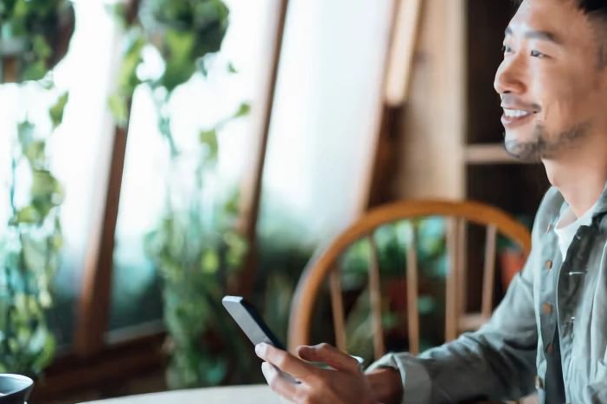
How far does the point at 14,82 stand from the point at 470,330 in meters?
1.65

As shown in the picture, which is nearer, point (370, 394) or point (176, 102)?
point (370, 394)

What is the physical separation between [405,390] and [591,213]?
382 mm

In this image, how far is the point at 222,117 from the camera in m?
3.19

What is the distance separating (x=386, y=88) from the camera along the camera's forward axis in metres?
3.78

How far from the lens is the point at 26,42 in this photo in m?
2.32

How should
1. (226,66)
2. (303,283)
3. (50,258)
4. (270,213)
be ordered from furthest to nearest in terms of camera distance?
(270,213), (226,66), (50,258), (303,283)

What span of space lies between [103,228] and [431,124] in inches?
52.2

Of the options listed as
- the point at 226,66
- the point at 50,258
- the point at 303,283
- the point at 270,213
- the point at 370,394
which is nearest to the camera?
the point at 370,394

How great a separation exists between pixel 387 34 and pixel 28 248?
171 cm

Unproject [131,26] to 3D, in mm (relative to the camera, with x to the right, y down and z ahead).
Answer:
(-476, -490, 2849)

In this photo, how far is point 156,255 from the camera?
10.2ft

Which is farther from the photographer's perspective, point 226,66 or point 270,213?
point 270,213

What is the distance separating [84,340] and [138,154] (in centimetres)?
58

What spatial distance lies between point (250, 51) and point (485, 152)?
840mm

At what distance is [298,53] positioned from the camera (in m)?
3.53

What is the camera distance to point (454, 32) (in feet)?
10.6

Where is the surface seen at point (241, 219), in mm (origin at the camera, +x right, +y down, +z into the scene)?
(-208, 59, 3481)

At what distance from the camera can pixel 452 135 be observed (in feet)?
11.7

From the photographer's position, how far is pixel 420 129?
12.4ft

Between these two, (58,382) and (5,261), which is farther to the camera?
(58,382)

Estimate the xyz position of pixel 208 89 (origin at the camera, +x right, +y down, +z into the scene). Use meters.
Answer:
(-0.29, -0.35, 3.13)

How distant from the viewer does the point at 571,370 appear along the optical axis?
4.67 feet
